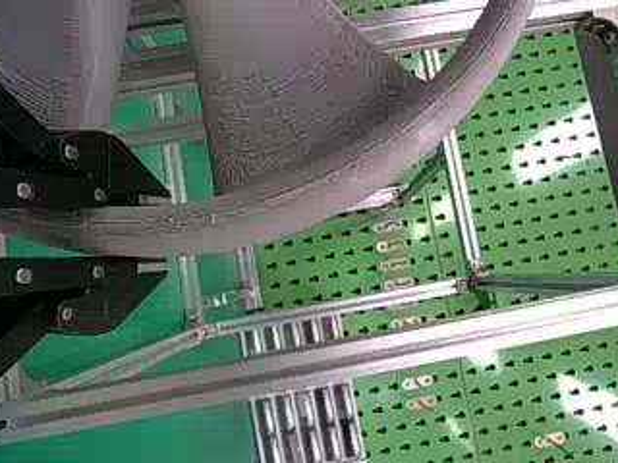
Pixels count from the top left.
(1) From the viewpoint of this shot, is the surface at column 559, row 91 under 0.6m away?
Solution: No.
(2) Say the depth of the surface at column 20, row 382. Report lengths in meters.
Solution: 0.248m.
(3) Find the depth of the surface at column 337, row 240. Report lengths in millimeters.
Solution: 1066mm.
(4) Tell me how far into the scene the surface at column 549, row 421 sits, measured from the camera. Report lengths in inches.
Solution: 39.9in.
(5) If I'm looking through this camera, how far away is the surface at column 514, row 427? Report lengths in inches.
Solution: 40.0in.
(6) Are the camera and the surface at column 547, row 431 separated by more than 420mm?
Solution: Yes.
